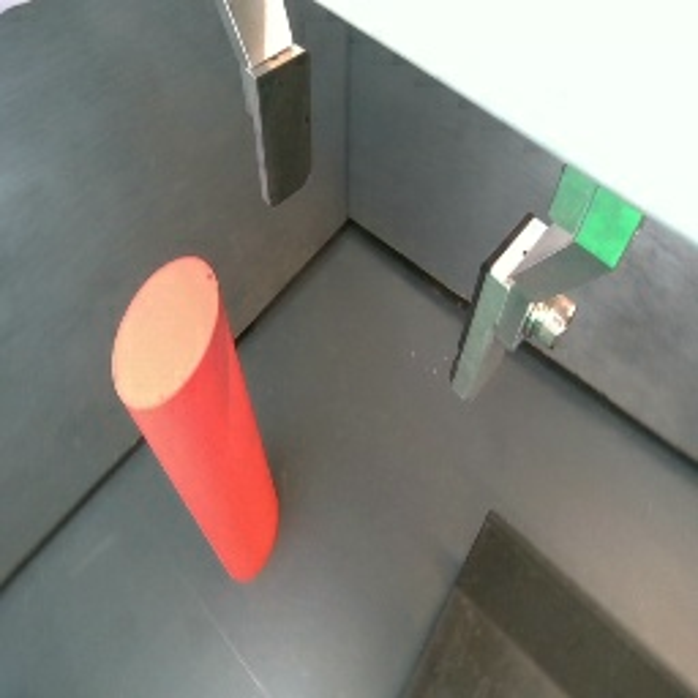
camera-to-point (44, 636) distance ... 24.8cm
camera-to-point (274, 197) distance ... 15.5cm
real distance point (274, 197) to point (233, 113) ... 21.5cm
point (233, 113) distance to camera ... 33.5cm
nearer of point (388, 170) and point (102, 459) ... point (102, 459)
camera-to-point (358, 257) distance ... 38.4cm
